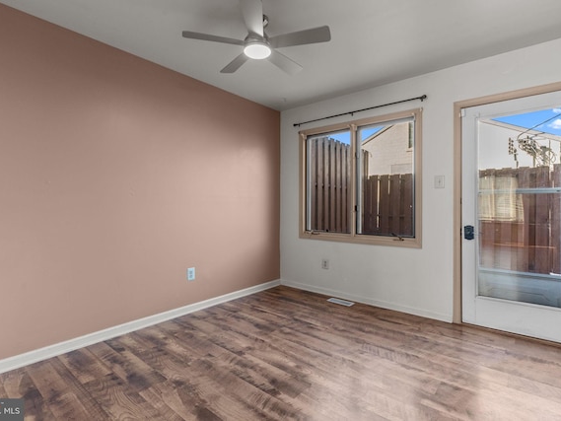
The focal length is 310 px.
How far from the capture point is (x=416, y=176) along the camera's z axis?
3.40 m

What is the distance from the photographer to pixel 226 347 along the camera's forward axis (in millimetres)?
2526

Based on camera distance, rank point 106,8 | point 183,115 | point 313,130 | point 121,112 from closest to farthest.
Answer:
1. point 106,8
2. point 121,112
3. point 183,115
4. point 313,130

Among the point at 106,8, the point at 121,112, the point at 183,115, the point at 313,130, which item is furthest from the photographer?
the point at 313,130

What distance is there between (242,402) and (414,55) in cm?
316

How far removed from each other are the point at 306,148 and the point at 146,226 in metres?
2.41

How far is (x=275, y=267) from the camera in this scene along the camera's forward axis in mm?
4543

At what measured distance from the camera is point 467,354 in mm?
2472

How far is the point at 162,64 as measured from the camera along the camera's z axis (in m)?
3.04

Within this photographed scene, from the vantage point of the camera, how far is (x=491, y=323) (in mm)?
2949

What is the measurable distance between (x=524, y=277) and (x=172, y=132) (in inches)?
144

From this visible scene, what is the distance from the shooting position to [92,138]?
2.57 meters

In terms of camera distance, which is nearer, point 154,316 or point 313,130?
point 154,316

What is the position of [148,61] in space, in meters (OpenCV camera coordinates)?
(-1.30, -1.46, 2.95)

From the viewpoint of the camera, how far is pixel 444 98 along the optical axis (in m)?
3.19

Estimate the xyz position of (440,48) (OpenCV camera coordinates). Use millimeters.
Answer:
(1417, -1438, 2763)

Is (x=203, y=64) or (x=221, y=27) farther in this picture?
(x=203, y=64)

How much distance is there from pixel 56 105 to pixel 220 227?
1.99 metres

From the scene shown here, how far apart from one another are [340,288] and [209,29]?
125 inches

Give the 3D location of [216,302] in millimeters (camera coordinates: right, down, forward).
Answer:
(-770, 1096, 3628)

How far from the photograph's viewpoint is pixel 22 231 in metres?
2.19

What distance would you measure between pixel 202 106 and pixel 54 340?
8.64 ft
